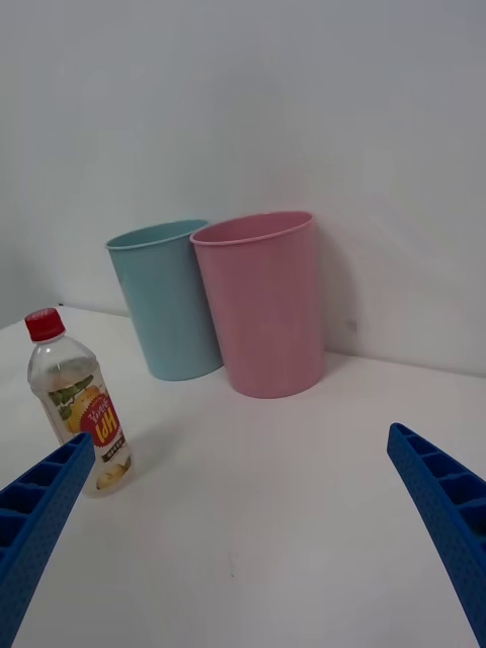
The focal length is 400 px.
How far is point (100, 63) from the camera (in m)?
0.673
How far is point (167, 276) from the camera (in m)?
0.564
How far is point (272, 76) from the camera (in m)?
0.509
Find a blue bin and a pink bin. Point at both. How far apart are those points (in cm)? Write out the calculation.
Blue bin: at (168, 301), depth ≈ 58.0 cm
Pink bin: at (261, 302), depth ≈ 49.1 cm
Offset in the image plane ≈ 13.0 cm
Depth offset = 58.0 - 49.1 = 8.9 cm
Straight-line distance = √(offset in the image plane² + depth offset²) = √(13.0² + 8.9²) = 15.8 cm
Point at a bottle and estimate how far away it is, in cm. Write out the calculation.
Position in the image: (80, 417)
Opposite edges: (32, 314), (120, 481)
Size in pixels = √((120 - 32)² + (481 - 314)²) = 189 px
Physical size ≈ 20.4 cm
Distance = focal length × physical size / size in pixels = 400 × 20.4 / 189 = 43.2 cm
